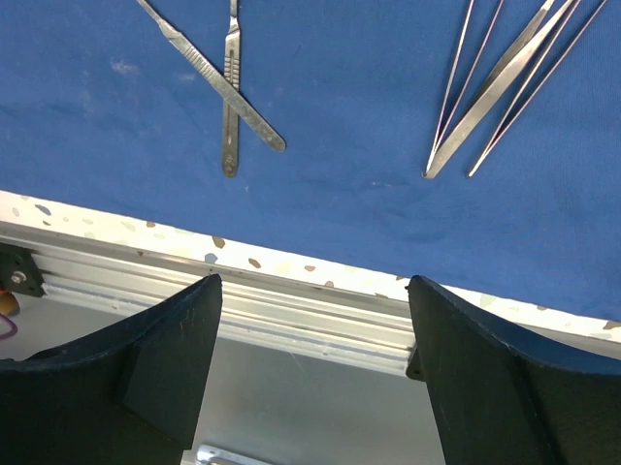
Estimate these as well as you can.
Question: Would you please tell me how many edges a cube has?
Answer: Twelve edges

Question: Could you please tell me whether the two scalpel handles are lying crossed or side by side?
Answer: The two scalpel handles are lying crossed, one over the other.

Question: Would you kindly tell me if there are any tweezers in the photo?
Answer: Yes, there are tweezers at the upper right of the photo.

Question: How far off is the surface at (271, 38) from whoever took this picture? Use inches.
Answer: around 8.5 in

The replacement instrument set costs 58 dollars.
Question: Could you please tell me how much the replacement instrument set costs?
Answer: The replacement instrument set costs 58 dollars.

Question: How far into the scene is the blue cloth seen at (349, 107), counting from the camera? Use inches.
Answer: around 9.1 in

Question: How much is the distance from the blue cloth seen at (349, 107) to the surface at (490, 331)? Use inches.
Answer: around 7.0 in

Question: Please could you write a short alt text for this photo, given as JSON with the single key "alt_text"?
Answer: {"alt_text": "Scalpel handles and tweezers on a blue cloth, seen from above with two dark gripper fingers in the foreground"}

